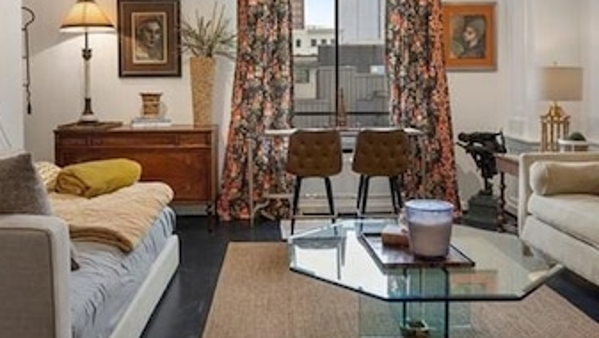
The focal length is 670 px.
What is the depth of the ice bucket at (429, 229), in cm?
295.7
